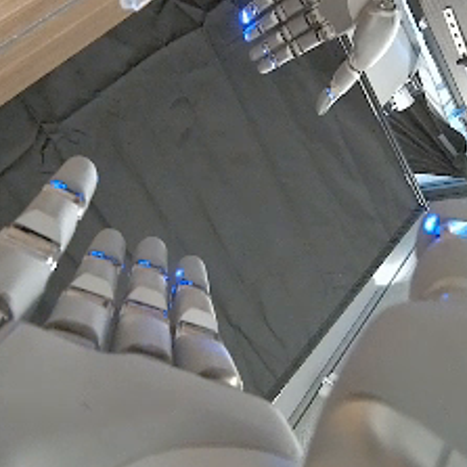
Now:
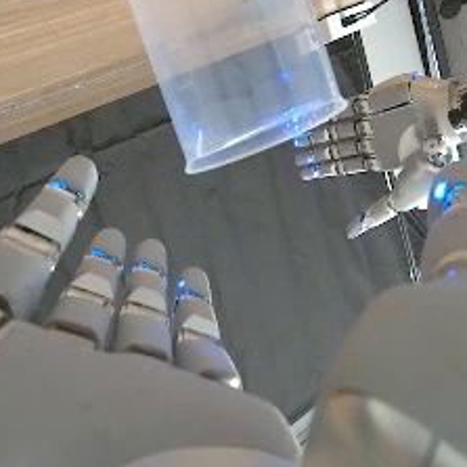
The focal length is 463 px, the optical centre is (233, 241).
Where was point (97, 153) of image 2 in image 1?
[62, 123]
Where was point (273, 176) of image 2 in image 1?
[243, 104]
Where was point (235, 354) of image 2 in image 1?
[248, 289]
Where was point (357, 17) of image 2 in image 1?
out of view
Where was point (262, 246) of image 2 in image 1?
[249, 176]
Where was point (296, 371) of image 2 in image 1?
[310, 291]
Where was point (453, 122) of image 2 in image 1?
out of view
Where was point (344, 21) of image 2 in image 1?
out of view
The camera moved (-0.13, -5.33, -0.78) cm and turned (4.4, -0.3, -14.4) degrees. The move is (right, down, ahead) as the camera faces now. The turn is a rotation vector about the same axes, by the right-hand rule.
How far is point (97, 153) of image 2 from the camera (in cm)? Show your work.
Match in image 1: (62, 123)
Lens distortion: small, but non-square pixels can throw off triangulation
Depth by eye ≈ 87.8 cm
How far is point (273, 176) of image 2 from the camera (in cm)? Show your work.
Match in image 1: (243, 104)
Lens distortion: small, but non-square pixels can throw off triangulation
Depth by eye ≈ 109.8 cm
